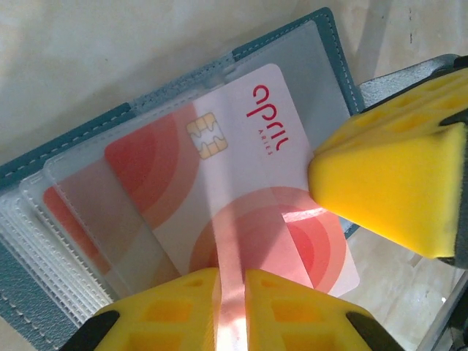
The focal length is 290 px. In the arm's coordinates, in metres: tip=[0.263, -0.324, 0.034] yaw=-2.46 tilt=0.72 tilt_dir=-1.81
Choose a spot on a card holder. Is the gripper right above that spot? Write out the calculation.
Card holder: pixel (29, 292)
Where the gripper would land: (231, 282)
Error right in the image ≈ -0.054 m
Error up in the image ≈ 0.004 m
Image right, in the arm's axes = (cos(yaw), sin(yaw)) = (cos(-2.46), sin(-2.46)) = (-0.777, -0.630)
Image up, in the arm's axes = (-sin(yaw), cos(yaw)) = (0.630, -0.777)
Move = error right · image right + error up · image up = -0.054 · (-0.777, -0.630) + 0.004 · (0.630, -0.777) = (0.044, 0.031) m
Goal = tip + move = (0.263, -0.324) + (0.044, 0.031) = (0.307, -0.293) m
Length of the move = √(0.044² + 0.031²) = 0.054 m
Lined up (within 0.02 m)? 0.054 ≥ 0.02, so no
